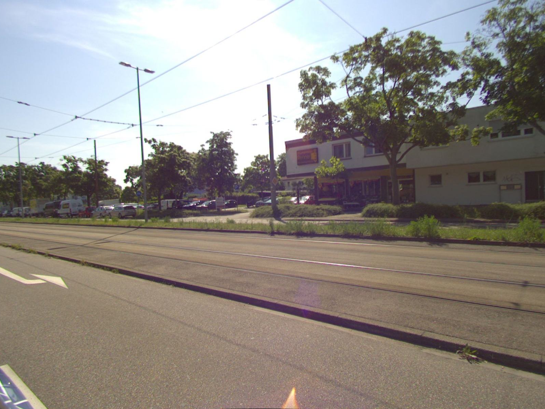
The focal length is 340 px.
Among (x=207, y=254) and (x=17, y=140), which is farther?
(x=17, y=140)

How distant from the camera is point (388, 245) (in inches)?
394

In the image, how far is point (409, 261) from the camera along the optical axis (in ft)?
24.2

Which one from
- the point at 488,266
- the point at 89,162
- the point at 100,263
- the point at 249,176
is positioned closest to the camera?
the point at 488,266

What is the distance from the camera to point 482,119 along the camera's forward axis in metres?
23.9

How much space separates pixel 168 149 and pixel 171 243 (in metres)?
28.7

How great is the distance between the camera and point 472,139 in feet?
79.9

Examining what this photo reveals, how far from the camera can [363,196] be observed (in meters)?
31.3

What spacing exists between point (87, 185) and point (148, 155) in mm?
16359

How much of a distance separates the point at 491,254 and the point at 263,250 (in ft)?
18.6

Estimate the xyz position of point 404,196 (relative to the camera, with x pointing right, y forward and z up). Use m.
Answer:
(11.07, 28.86, 0.62)

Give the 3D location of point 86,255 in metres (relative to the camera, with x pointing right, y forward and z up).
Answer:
(-6.01, 10.78, -1.58)

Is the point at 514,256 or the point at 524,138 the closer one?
the point at 514,256

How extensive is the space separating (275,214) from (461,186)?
14511mm

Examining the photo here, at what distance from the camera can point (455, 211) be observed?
18.7 metres

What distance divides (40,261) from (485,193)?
27733 millimetres

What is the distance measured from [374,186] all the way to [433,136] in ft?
48.4

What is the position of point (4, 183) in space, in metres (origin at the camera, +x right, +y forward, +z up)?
(-59.03, 73.06, 4.55)

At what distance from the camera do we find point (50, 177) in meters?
56.9

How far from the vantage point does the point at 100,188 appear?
54.2m

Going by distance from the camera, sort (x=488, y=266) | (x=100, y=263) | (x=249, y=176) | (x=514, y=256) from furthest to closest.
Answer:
(x=249, y=176), (x=100, y=263), (x=514, y=256), (x=488, y=266)

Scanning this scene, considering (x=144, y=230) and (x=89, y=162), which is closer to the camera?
(x=144, y=230)

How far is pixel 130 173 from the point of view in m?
40.0
